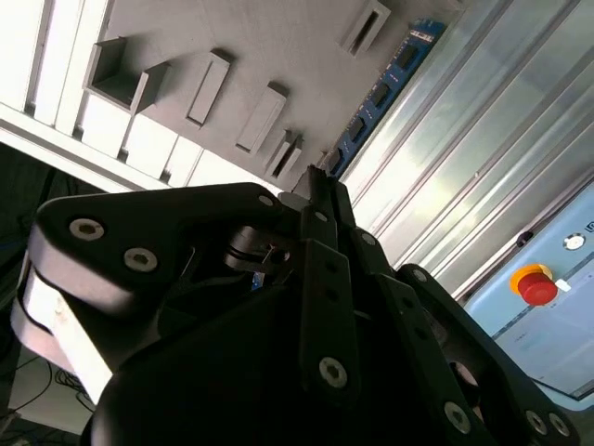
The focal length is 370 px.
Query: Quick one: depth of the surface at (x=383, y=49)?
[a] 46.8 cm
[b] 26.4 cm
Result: [b]
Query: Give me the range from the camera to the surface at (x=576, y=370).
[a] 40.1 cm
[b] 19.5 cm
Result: [a]
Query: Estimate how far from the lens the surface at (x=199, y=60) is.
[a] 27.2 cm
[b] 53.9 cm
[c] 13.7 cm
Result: [a]
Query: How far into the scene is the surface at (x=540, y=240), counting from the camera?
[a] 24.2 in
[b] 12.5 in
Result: [b]
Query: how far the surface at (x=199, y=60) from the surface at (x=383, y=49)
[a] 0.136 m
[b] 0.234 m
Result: [a]
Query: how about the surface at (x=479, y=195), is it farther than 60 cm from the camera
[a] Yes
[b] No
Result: [b]
